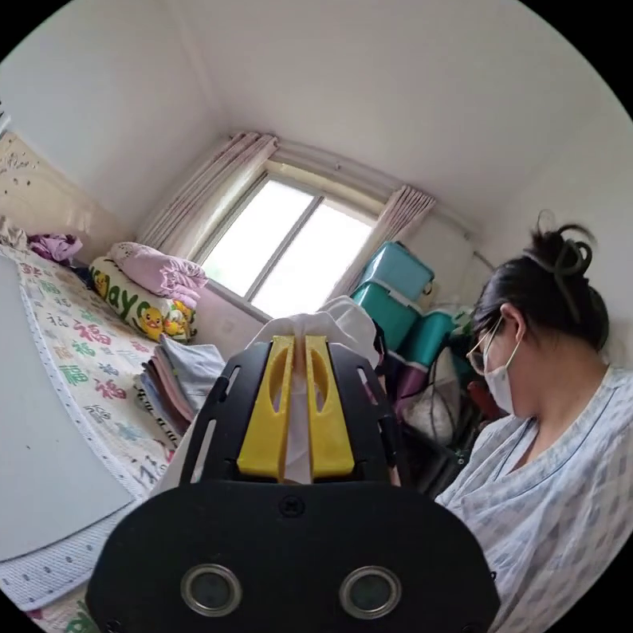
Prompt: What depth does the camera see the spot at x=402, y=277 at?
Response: approximately 136.3 cm

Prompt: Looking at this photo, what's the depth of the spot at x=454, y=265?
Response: approximately 200.2 cm

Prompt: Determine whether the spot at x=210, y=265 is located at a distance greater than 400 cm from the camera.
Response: no

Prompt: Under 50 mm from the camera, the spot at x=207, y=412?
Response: no

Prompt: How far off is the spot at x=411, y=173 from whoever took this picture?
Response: approximately 196.6 cm

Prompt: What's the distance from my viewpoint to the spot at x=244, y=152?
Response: approximately 218.0 cm

